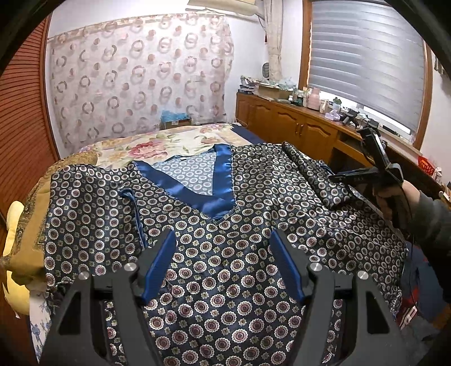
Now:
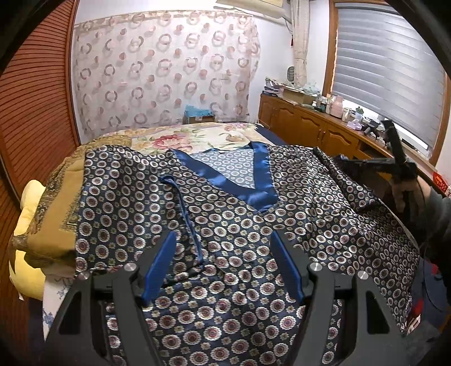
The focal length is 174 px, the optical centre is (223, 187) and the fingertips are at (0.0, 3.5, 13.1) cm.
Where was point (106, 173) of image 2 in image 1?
[68, 193]
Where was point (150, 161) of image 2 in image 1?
[112, 176]
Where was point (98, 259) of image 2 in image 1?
[64, 274]
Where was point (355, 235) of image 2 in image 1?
[324, 237]
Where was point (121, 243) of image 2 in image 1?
[83, 259]
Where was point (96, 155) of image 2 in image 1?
[60, 176]
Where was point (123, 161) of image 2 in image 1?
[84, 180]
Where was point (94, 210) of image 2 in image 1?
[58, 230]
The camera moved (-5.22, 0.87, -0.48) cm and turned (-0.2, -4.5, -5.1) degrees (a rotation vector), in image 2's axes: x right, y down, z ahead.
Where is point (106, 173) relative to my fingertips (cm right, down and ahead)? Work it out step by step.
Same point in image 1: (68, 193)
Lens distortion: too large to triangulate
Depth ~ 20.9 cm
Right of the camera ~ -17.0 cm
Down from the camera ~ -2.1 cm
Offset = (right, down, depth) - fingertips = (-17.0, -2.1, 20.9) - (0.0, 3.5, 13.1) = (-17.0, -5.6, 7.8) cm
Between the fingers? no
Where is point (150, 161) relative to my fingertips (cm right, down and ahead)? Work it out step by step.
Same point in image 1: (112, 176)
Lens distortion: too large to triangulate
Depth ~ 31.8 cm
Right of the camera ~ -14.4 cm
Down from the camera ~ -5.0 cm
Offset = (right, down, depth) - fingertips = (-14.4, -5.0, 31.8) - (0.0, 3.5, 13.1) = (-14.4, -8.5, 18.7) cm
Between the fingers? no
